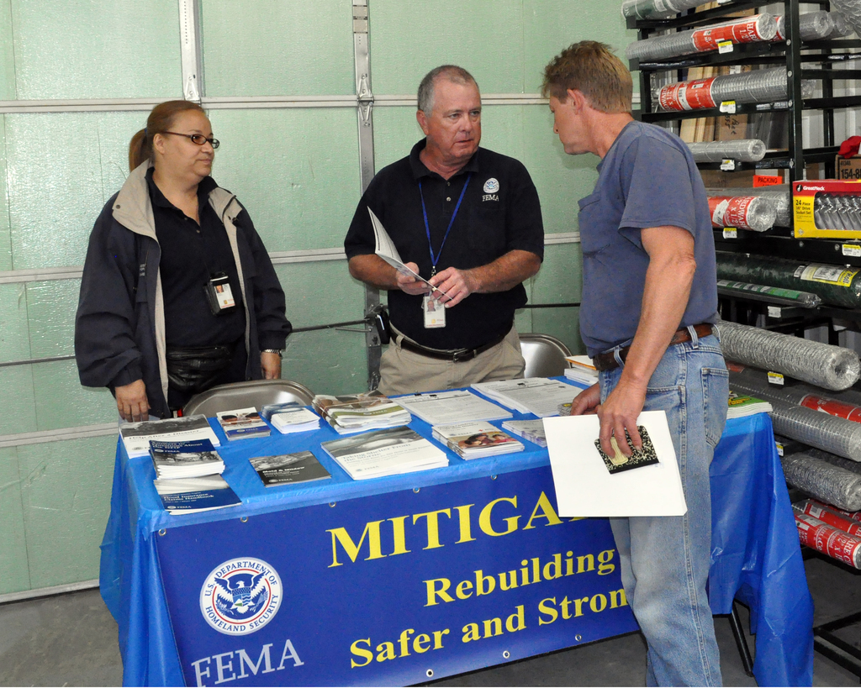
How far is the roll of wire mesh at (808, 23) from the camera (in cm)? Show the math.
Edges: (777, 30), (833, 23)
Physical size ~ 17.2 cm
Size in pixels = sqrt((833 - 777)**2 + (30 - 23)**2) = 56 px
Focal length ~ 820 px
Depth = focal length * physical size / size in pixels = 820 * 17.2 / 56 = 251.9 cm
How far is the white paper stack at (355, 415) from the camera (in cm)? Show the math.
Edges: (320, 415), (408, 411)
Physical size ~ 24.9 cm
Size in pixels = sqrt((408 - 320)**2 + (415 - 411)**2) = 88 px
Depth = focal length * physical size / size in pixels = 820 * 24.9 / 88 = 232.0 cm
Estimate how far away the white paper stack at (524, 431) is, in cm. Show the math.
Edges: (502, 423), (547, 444)
Physical size ~ 13.2 cm
Size in pixels = sqrt((547 - 502)**2 + (444 - 423)**2) = 50 px
Depth = focal length * physical size / size in pixels = 820 * 13.2 / 50 = 216.5 cm
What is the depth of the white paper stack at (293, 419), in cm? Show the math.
Edges: (267, 420), (317, 415)
Physical size ~ 14.2 cm
Size in pixels = sqrt((317 - 267)**2 + (420 - 415)**2) = 50 px
Depth = focal length * physical size / size in pixels = 820 * 14.2 / 50 = 232.9 cm
